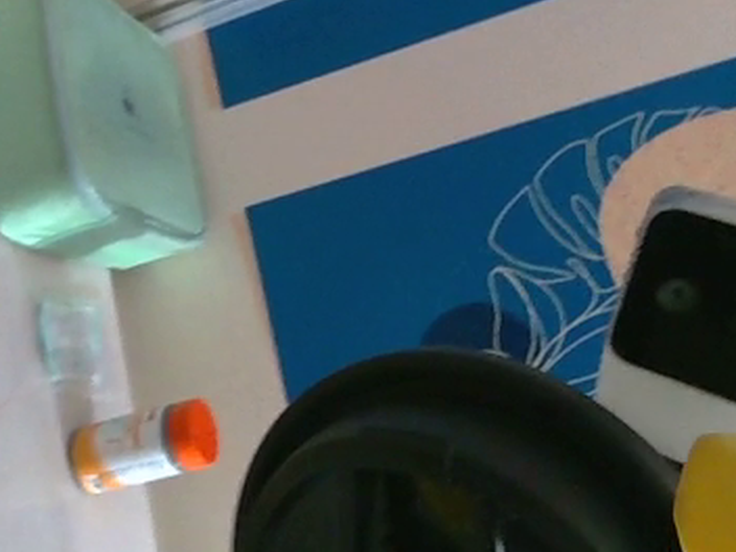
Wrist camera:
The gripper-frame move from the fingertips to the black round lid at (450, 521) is 1.1 in right, 1.1 in down and 0.7 in forward.
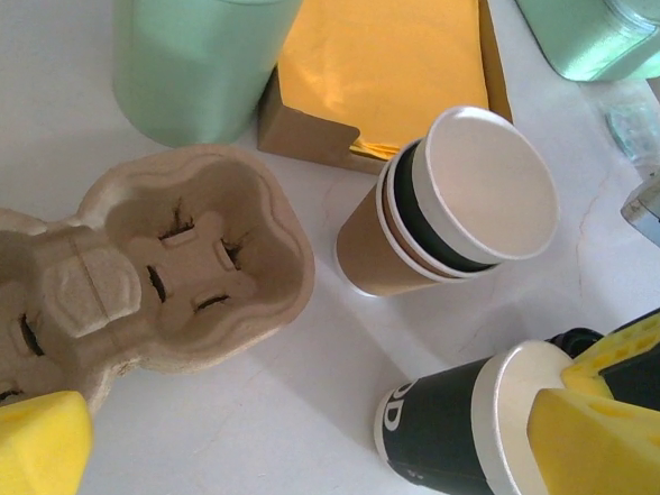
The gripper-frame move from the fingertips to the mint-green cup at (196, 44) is 2.2 in left, 2.8 in up and 7.1 in forward.
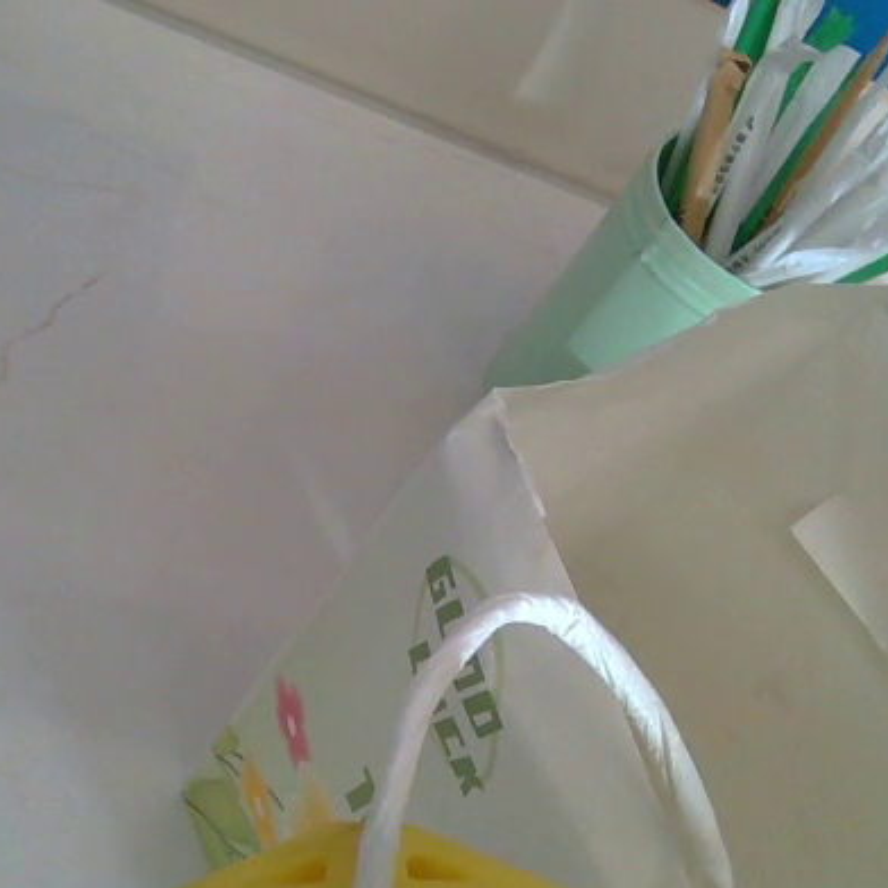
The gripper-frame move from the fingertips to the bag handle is 1.5 in right, 0.0 in up and 0.7 in forward.
